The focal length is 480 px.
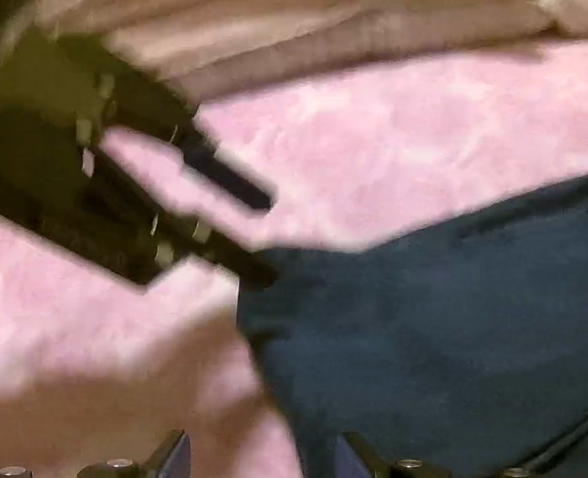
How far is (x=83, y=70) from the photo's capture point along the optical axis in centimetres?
21.0

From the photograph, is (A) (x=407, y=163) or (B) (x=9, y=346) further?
(A) (x=407, y=163)

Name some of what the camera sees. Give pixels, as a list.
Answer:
- pants (513, 318)

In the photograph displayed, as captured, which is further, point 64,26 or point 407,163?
point 64,26

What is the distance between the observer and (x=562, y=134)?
413 mm

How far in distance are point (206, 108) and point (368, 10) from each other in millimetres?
259

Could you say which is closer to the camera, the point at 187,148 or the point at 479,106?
the point at 187,148

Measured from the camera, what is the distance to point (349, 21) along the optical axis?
1.990 feet

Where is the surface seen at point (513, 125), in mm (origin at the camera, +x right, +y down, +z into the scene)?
(217, -120, 438)

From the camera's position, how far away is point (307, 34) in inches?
23.83

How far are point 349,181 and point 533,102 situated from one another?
25.7 centimetres

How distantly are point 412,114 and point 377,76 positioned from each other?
125 mm

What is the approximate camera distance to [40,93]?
0.591 ft

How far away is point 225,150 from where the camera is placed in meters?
0.473

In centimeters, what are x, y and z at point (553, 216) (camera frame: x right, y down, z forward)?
(17.8, -2.2, 29.8)

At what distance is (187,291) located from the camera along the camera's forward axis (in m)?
0.307

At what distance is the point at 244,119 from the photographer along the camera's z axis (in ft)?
1.731

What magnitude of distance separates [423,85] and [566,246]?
32.1 cm
